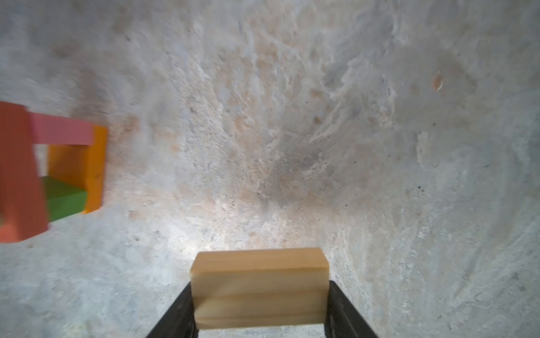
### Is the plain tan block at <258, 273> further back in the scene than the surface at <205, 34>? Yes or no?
No

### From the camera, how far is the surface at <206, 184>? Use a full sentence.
The estimated depth of the surface at <206, 184> from the camera is 14.5 centimetres.

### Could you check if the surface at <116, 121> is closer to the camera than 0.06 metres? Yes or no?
No

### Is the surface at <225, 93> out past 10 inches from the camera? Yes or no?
No

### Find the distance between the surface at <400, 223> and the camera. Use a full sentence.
In this image, the depth of the surface at <400, 223> is roughly 15.6 centimetres.

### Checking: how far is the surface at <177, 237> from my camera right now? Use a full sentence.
Seen from the camera, the surface at <177, 237> lies at a depth of 14.8 centimetres.

